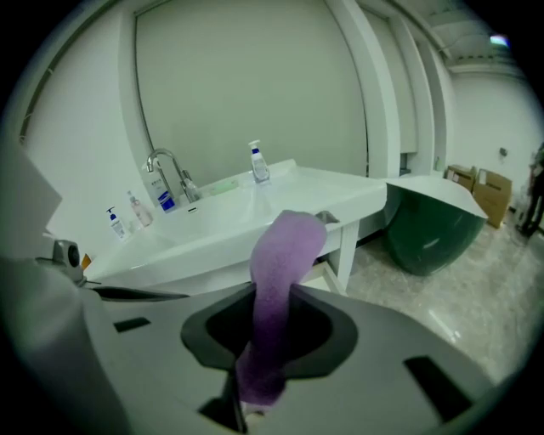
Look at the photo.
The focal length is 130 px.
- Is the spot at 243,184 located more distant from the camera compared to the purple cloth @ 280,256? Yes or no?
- Yes
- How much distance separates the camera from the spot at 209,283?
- 23.3 cm
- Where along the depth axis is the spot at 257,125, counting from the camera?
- 65.2 cm
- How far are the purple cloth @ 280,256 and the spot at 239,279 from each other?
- 19.0 cm
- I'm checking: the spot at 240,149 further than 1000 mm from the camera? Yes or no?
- No
